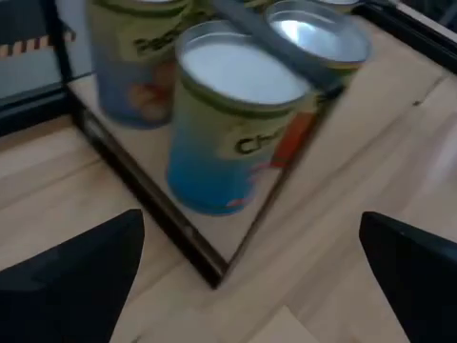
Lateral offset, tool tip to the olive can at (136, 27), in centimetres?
6.2 centimetres left.
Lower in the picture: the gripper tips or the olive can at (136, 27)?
The gripper tips.
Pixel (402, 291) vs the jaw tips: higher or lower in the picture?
Lower.
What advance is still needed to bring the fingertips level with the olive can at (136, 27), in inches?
3.5 inches.
